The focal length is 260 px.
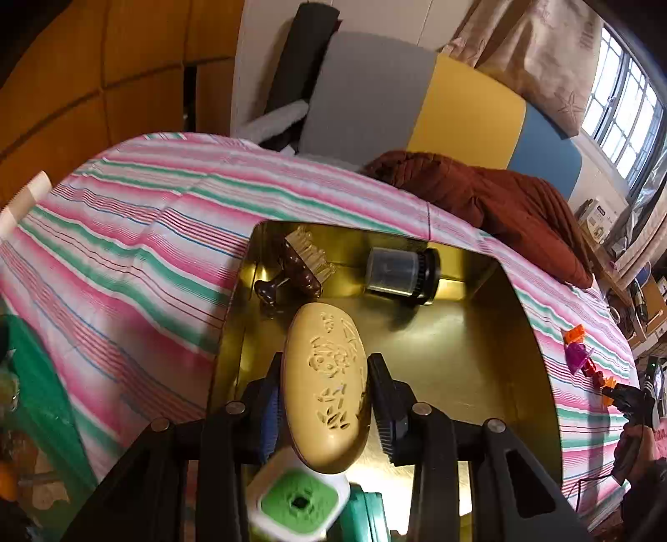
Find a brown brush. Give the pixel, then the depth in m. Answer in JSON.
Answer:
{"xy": [302, 267], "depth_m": 0.194}

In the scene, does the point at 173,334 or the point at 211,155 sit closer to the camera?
the point at 173,334

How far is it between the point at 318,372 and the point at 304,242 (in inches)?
5.04

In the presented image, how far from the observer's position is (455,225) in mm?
374

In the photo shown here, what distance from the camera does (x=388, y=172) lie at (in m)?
0.623

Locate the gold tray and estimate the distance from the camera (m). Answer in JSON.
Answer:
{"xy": [492, 355], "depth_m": 0.234}

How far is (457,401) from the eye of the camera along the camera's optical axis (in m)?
0.197

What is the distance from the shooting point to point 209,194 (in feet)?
0.997

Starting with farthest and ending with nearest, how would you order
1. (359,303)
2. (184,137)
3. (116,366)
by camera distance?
(184,137) → (359,303) → (116,366)

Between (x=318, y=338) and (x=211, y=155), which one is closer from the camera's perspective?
(x=318, y=338)

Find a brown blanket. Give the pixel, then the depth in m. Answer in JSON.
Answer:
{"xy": [492, 200], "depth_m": 0.393}

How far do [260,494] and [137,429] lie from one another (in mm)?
111

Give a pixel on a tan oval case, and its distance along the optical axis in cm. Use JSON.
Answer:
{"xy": [325, 388], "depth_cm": 9.0}

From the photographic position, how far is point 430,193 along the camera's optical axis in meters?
0.394

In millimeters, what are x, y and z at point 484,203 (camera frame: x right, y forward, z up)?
(288, 388, 162)

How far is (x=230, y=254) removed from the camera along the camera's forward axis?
0.253 meters

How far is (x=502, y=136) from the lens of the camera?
0.623 metres

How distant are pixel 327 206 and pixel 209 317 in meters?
0.209

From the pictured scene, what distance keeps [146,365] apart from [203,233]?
6.30 inches

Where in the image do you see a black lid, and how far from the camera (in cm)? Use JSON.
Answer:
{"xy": [433, 276], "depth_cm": 21.8}

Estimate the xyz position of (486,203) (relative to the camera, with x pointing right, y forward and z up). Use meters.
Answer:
(0.293, 0.387, 0.161)

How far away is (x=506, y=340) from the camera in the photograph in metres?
0.228
